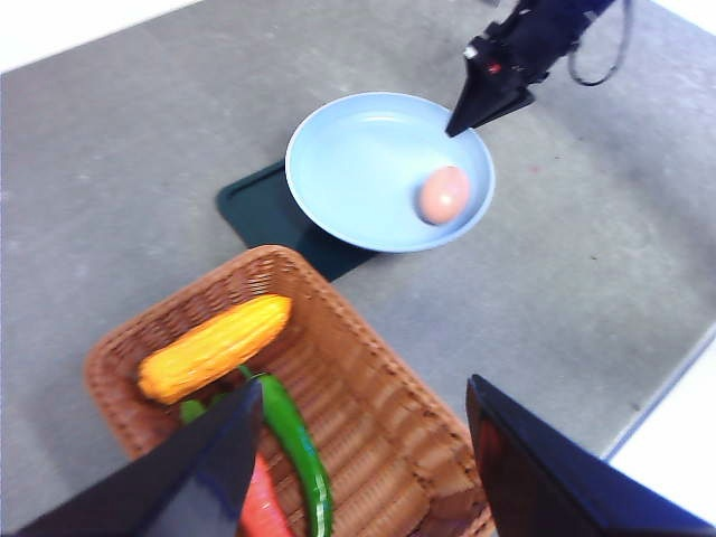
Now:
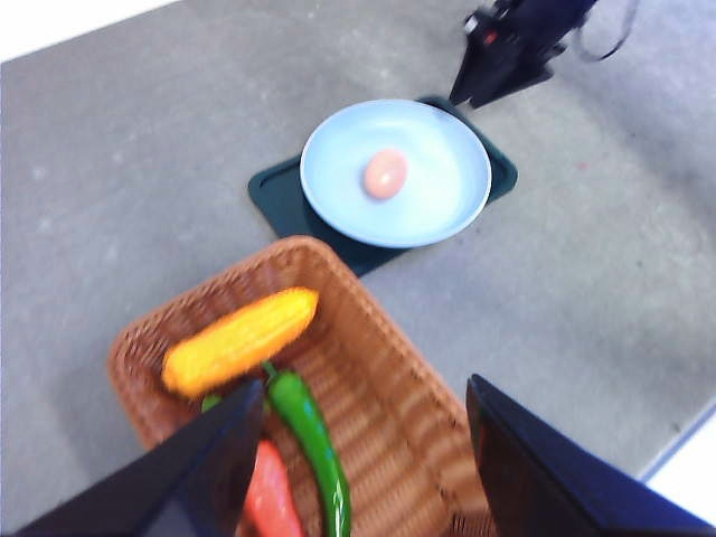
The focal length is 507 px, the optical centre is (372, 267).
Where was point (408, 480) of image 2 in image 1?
[386, 470]
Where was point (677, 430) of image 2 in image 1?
[637, 409]
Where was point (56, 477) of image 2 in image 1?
[35, 493]
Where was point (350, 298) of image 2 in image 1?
[322, 301]
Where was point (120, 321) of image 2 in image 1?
[93, 337]
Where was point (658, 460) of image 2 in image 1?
[621, 437]
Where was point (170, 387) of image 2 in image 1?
[147, 395]
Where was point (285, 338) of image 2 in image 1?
[260, 342]
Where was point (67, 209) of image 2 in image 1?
[34, 230]
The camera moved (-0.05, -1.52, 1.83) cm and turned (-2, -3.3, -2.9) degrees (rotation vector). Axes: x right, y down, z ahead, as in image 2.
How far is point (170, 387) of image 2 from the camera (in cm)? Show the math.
Match in image 1: (147, 395)
Lens distortion: small
Without the rotation = (147, 395) rotated by (2, 3.3, 2.9) degrees = (177, 363)
Parallax in y = 363 - 387 = -24 px
Pixels from centre = 363 - 267 = 96 px
Depth = (focal length * move down - pixels from centre * move ahead) / parallax = (507 * (-1.52) - 96 * 1.83) / (-24) = (-770.64 - 175.68) / (-24) = -946.32 / (-24) = 39.4 cm
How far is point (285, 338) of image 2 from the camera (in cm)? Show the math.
Match in image 1: (260, 342)
Lens distortion: small
Without the rotation = (260, 342) rotated by (2, 3.3, 2.9) degrees = (288, 318)
Parallax in y = 318 - 338 = -20 px
Pixels from centre = 318 - 267 = 51 px
Depth = (focal length * move down - pixels from centre * move ahead) / parallax = (507 * (-1.52) - 51 * 1.83) / (-20) = (-770.64 - 93.33) / (-20) = -863.97 / (-20) = 43.2 cm
